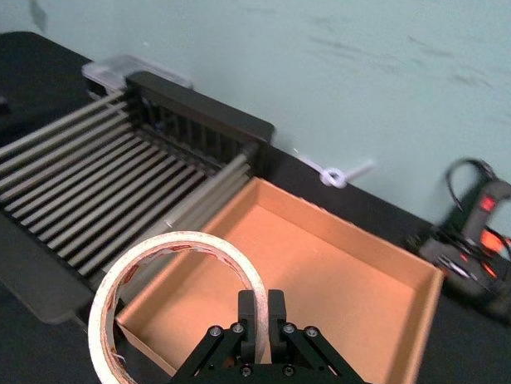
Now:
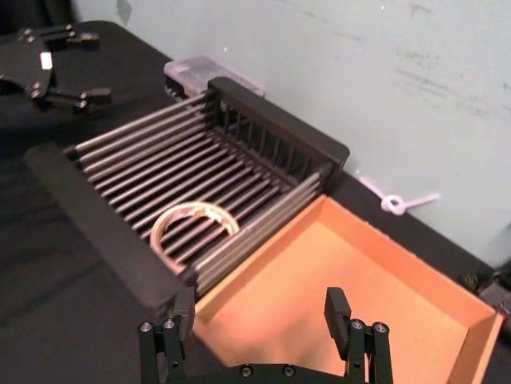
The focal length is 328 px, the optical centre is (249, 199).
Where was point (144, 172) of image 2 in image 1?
[67, 182]
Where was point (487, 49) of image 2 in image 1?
[387, 3]
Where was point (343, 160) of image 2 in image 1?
[268, 138]
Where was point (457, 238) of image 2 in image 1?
[398, 201]
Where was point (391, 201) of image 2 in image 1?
[331, 174]
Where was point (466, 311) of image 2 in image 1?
[410, 272]
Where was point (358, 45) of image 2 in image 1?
[269, 18]
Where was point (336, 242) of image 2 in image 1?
[277, 224]
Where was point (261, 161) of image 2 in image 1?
[193, 153]
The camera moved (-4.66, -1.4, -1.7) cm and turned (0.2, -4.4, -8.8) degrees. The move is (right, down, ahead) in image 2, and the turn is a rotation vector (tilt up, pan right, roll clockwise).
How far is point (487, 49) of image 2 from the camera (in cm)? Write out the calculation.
Same point in image 1: (387, 3)
Lens distortion: small
Corrected for the turn = (387, 3) rotated by (-0.2, 4.4, 8.8) degrees = (447, 23)
Shift in x = 447 - 487 = -40 px
Pixels from centre = 447 - 249 = 198 px
Depth = (focal length * move right - pixels from centre * move ahead) / shift = (328 * (-4.66) - 198 * (-1.7)) / (-40) = (-1528.48 - (-336.6)) / (-40) = -1191.88 / (-40) = 29.8 cm
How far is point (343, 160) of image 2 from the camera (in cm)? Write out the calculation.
Same point in image 1: (268, 138)
Lens distortion: small
Corrected for the turn = (268, 138) rotated by (-0.2, 4.4, 8.8) degrees = (302, 144)
Shift in x = 302 - 343 = -41 px
Pixels from centre = 302 - 249 = 53 px
Depth = (focal length * move right - pixels from centre * move ahead) / shift = (328 * (-4.66) - 53 * (-1.7)) / (-41) = (-1528.48 - (-90.1)) / (-41) = -1438.38 / (-41) = 35.1 cm
